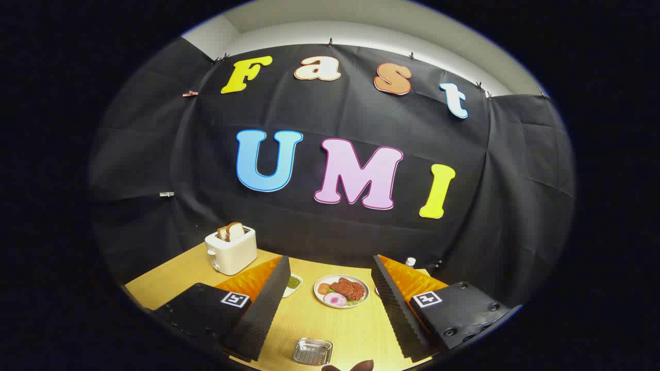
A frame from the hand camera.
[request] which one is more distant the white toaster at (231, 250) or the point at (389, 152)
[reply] I'd go with the point at (389, 152).
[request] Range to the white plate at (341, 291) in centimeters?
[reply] Looks like 49.0 centimeters.
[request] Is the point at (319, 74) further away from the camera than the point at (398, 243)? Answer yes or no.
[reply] No
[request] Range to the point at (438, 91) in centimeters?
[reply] Somewhere near 58.8 centimeters.
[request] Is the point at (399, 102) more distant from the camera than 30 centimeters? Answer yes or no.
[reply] Yes
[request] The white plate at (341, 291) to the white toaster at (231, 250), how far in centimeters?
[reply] Approximately 42.2 centimeters.
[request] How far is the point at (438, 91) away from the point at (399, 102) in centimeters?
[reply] Just about 27.2 centimeters.
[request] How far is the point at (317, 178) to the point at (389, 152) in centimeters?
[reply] I'd say 32.5 centimeters.
